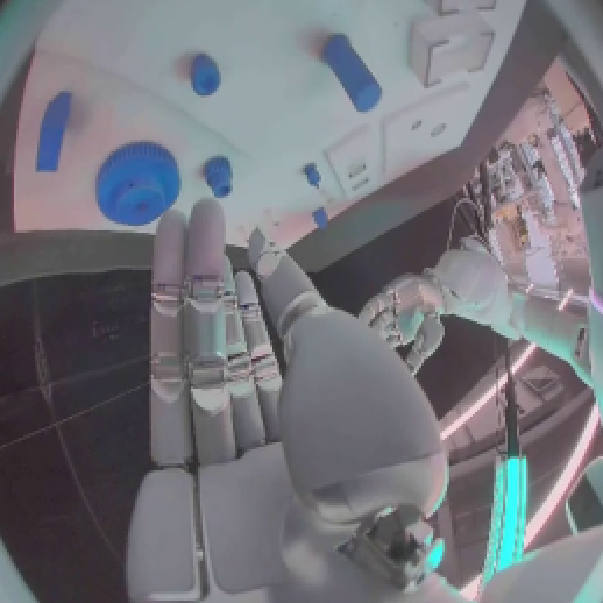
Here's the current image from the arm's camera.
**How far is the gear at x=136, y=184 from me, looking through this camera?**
Approx. 9.4 centimeters.

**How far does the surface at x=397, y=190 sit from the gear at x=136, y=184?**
Approx. 41.9 centimeters.

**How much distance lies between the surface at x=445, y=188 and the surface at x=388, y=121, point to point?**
Approx. 46.5 centimeters.

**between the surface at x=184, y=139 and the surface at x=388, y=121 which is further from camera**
The surface at x=388, y=121.

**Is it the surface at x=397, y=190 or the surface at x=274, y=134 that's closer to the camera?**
The surface at x=274, y=134.

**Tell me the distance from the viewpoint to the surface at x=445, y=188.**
Approx. 47.5 centimeters.

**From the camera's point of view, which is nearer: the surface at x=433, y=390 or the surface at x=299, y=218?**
The surface at x=299, y=218.

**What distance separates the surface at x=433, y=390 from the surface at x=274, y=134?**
Approx. 141.6 centimeters.

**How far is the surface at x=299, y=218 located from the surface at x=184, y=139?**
Approx. 22.1 centimeters.

